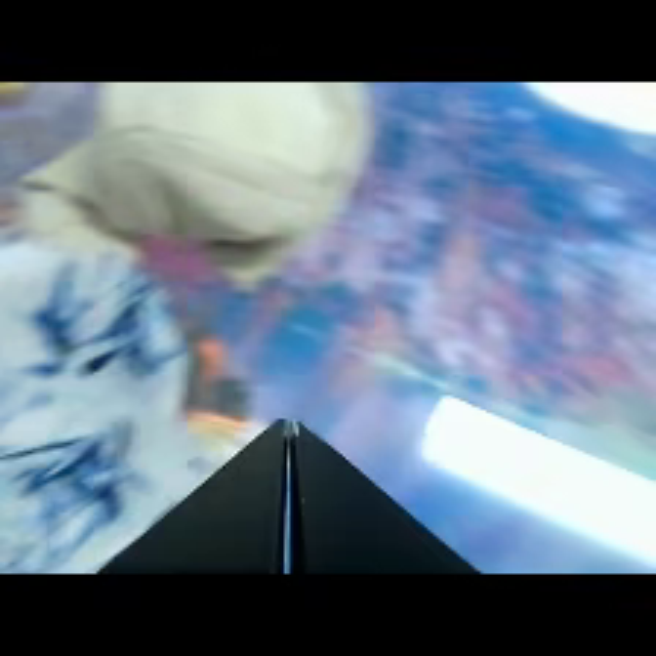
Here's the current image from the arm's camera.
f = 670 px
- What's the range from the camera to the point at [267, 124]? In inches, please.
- 25.7 in
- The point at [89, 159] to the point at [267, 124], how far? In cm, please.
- 20.5 cm
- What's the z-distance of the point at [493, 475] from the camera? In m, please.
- 0.525 m
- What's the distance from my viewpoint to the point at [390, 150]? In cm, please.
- 68.6 cm
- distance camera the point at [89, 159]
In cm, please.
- 72.1 cm
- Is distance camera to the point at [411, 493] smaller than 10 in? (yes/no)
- No
